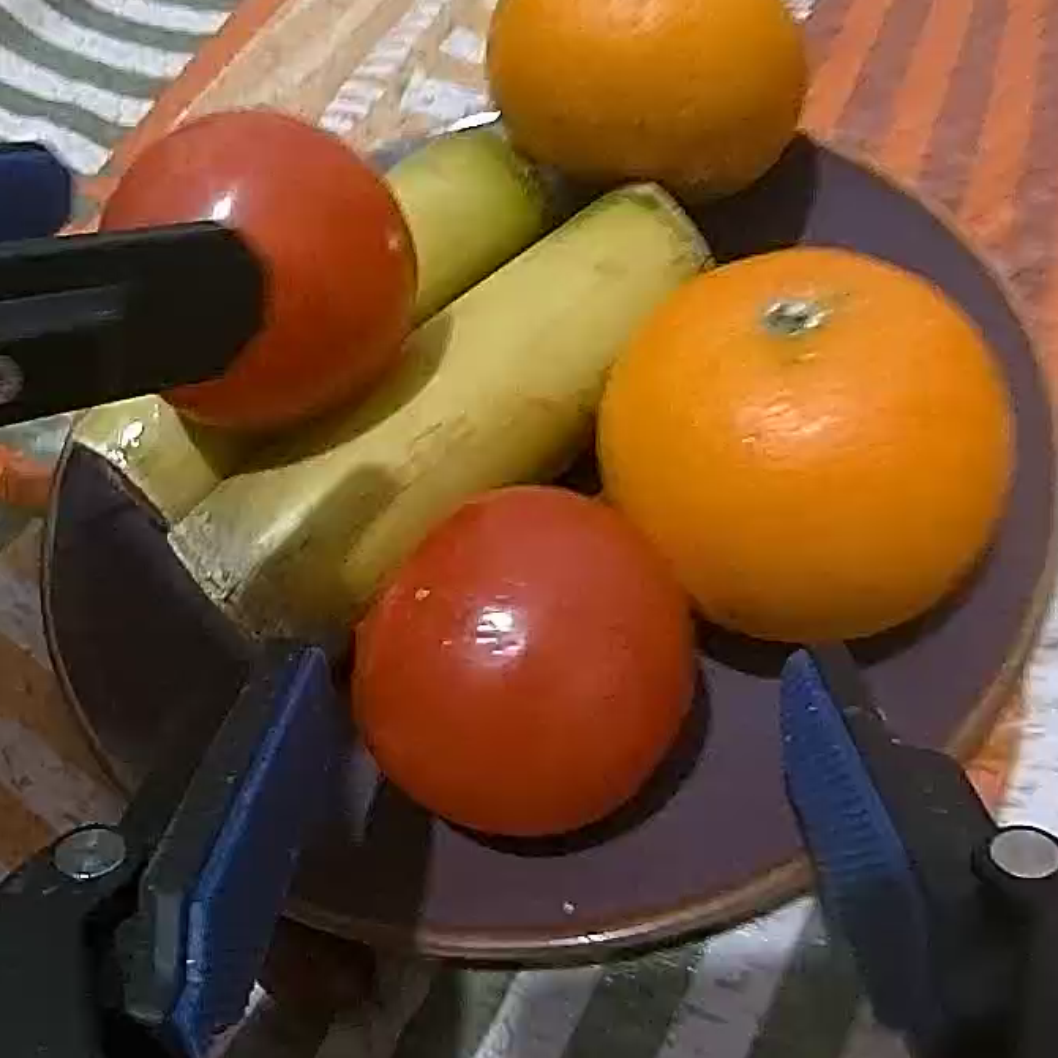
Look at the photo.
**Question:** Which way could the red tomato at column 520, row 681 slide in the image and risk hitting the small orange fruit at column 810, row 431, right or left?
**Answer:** right

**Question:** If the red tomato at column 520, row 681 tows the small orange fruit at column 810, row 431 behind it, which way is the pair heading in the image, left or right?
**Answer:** left

